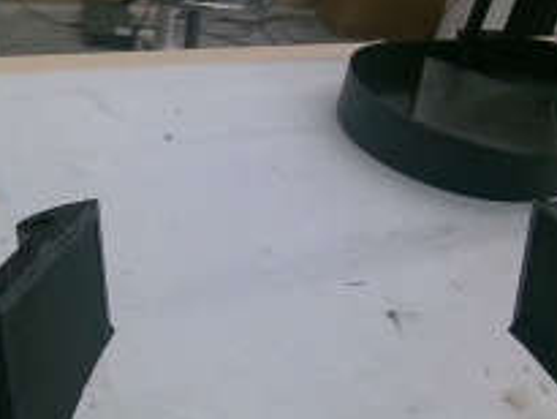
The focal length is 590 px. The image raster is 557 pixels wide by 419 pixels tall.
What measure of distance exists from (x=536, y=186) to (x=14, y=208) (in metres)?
0.262

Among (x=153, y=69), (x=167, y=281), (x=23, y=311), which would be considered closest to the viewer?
(x=23, y=311)

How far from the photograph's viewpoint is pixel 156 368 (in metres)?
0.188

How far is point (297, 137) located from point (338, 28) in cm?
245.6

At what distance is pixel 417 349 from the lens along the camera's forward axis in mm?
217

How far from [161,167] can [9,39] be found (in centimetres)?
199.1

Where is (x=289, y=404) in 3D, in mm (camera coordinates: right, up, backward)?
(3, -62, -186)

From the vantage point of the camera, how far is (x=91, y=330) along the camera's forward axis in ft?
0.312

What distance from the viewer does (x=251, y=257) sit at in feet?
0.802

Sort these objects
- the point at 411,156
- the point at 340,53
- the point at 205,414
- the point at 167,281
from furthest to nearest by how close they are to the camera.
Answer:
the point at 340,53
the point at 411,156
the point at 167,281
the point at 205,414

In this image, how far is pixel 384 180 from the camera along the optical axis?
32.0 centimetres

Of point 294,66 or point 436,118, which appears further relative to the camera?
point 294,66

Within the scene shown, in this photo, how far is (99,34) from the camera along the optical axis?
2.115 metres

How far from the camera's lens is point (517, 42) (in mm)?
500

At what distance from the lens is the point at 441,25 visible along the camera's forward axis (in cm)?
253.7

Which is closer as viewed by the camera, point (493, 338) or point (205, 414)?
point (205, 414)

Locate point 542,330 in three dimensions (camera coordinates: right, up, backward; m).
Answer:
(0.044, -0.020, -0.100)

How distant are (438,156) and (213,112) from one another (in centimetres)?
13.2

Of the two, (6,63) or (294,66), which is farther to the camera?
(294,66)

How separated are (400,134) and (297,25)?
250.4 centimetres

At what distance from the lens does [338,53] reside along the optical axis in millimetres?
537

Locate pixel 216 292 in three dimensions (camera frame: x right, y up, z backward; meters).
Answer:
(-0.024, -0.032, -0.223)

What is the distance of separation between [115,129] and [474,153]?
0.616 ft
